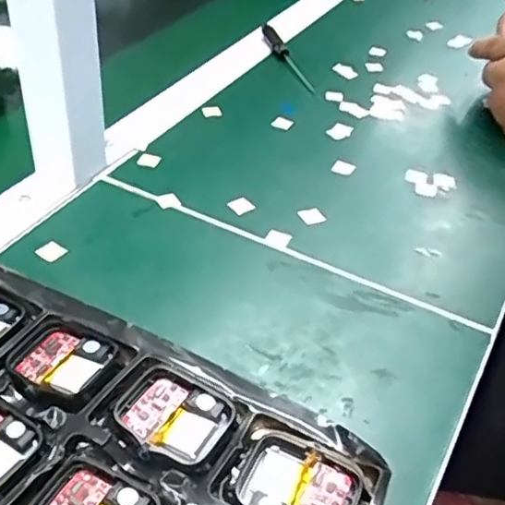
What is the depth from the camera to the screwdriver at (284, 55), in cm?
64.4
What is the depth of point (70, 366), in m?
0.276
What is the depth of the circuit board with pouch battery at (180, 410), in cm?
25.4
